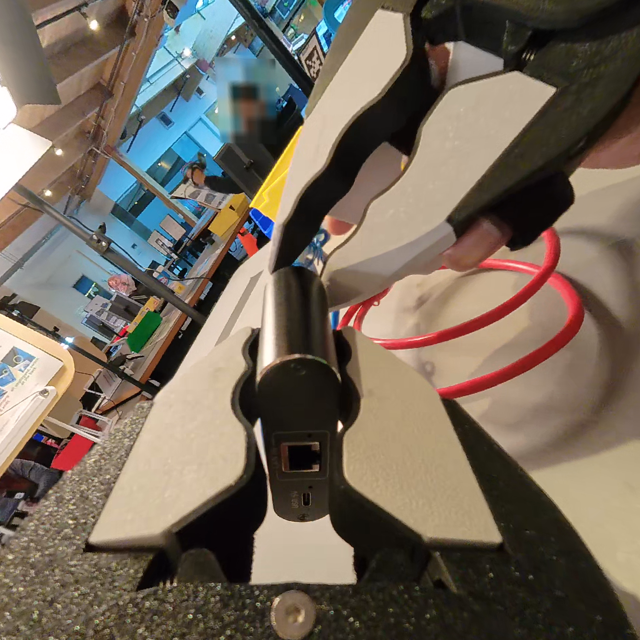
What is the depth value of the spot at pixel column 6, row 372 (cm)? Roughly is fine. Number only. Answer: 48
Please report the distance between the lens and the spot at pixel column 213, row 498. Report lengths in cm. Roughly is fine. Number only. Answer: 6
Tell me which of the spot at pixel column 441, row 51 and the spot at pixel column 507, row 503 is more distant from the lens. Answer: spot at pixel column 441, row 51
What's the 3D distance the spot at pixel column 441, row 51 to the spot at pixel column 213, row 498 (cm)? Roughly is fine. Number only. Answer: 16
In this picture, how far from the camera is the spot at pixel column 379, row 220 (cm)? Roughly is fine. Number only. Answer: 13
Please report the distance between the lens and the spot at pixel column 23, row 64. Report lengths in cm. Roughly is fine. Number only. Answer: 60
More than 8 cm between the camera and the spot at pixel column 376, row 50? (Y/N) Answer: Y.
Estimate how far the spot at pixel column 23, row 64 lies from the spot at pixel column 6, row 372 in the physical scene. Report lengths in cm. Roughly is fine. Number only. Answer: 48
